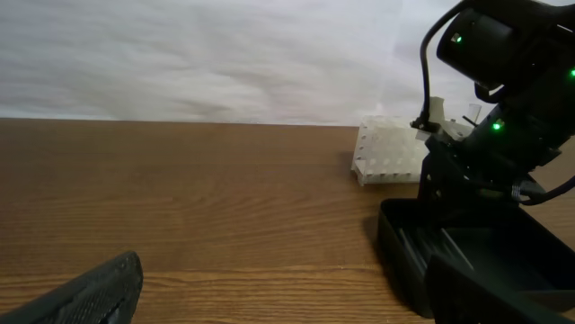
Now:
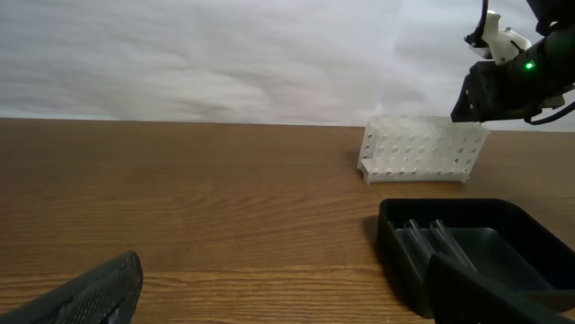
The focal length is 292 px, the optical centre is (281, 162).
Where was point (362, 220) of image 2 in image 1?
[361, 221]
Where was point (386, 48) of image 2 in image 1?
[386, 48]
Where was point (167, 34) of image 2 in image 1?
[167, 34]
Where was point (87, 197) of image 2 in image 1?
[87, 197]
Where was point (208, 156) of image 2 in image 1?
[208, 156]
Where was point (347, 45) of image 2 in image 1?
[346, 45]
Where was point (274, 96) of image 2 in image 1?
[274, 96]
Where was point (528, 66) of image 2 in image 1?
moved
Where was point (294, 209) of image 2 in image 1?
[294, 209]
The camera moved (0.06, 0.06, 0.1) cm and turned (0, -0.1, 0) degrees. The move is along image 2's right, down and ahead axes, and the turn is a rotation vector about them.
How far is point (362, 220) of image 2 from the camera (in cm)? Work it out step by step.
Same point in image 1: (361, 221)
Lens distortion: small
Corrected for the turn = (361, 221) rotated by (0, 0.1, 0) degrees = (362, 221)
Shift in y = 221 − 220 = 1 px, too small to triangulate
Depth ≈ 38.5 cm
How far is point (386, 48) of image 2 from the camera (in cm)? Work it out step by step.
Same point in image 1: (386, 48)
Lens distortion: small
Corrected for the turn = (386, 48) rotated by (0, 0.1, 0) degrees = (387, 48)
Shift in x = 387 − 386 = 1 px, too small to triangulate
Depth ≈ 57.8 cm
